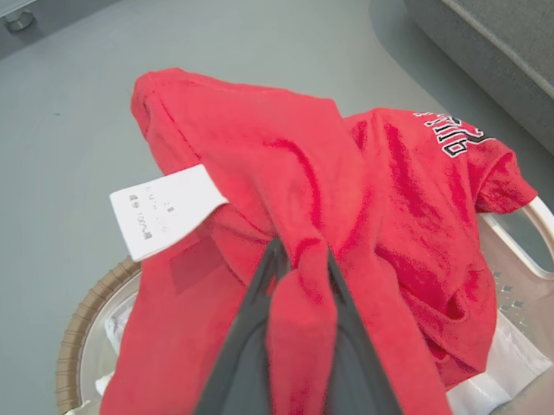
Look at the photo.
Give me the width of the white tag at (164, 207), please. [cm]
3.2 cm
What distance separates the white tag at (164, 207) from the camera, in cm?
11.8 cm
